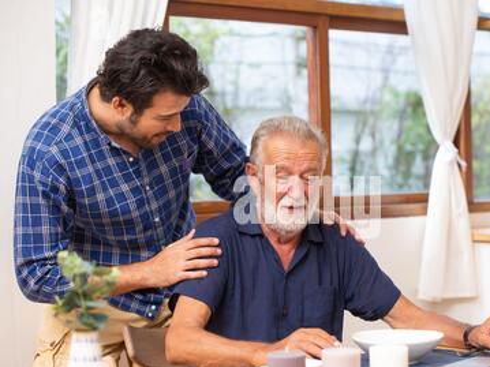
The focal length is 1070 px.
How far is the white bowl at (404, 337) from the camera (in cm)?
224.3
